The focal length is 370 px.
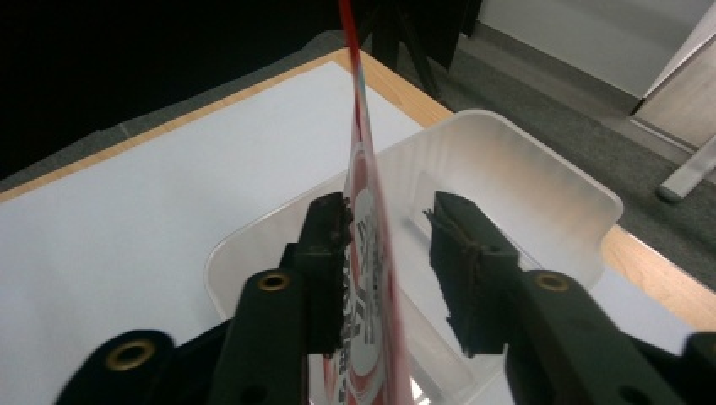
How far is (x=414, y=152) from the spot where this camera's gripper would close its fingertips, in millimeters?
168

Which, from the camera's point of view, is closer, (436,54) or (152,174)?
(152,174)

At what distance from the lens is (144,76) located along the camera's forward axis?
1094 millimetres

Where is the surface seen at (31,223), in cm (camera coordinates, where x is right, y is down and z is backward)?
(-29.2, 1.9, -32.6)

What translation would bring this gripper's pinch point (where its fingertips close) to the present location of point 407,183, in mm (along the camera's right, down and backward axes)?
(31, -22, -178)

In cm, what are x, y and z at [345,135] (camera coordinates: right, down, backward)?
(-1.3, -7.1, -39.6)

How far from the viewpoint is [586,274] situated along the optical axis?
0.812 ft

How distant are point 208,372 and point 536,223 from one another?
0.277 m

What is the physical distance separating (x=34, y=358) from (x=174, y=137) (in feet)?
0.741

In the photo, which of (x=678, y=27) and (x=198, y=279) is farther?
(x=678, y=27)

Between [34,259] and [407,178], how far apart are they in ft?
1.040

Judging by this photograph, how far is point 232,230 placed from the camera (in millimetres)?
322

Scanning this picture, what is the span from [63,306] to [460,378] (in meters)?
0.297

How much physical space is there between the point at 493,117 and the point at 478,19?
162.4 cm

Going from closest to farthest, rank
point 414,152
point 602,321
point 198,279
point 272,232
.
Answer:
point 602,321 < point 272,232 < point 414,152 < point 198,279

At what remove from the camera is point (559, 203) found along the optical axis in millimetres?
262

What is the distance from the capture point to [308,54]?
1439 millimetres

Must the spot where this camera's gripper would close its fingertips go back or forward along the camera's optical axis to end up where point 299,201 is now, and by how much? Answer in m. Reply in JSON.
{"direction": "forward", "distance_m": 0.112}

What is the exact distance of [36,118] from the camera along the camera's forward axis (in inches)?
39.33

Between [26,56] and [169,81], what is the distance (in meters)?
0.341

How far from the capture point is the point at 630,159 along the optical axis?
1265 mm

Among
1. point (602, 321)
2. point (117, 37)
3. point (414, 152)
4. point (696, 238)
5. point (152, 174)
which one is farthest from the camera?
point (696, 238)

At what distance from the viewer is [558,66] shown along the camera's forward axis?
1.476 metres

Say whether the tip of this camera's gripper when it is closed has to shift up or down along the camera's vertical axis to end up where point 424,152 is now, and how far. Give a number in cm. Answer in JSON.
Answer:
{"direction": "up", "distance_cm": 4.4}

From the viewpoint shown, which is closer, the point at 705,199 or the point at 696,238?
the point at 696,238

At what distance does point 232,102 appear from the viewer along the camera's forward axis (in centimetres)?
44.1

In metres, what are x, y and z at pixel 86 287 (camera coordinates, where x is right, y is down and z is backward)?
(-0.215, 0.068, -0.290)
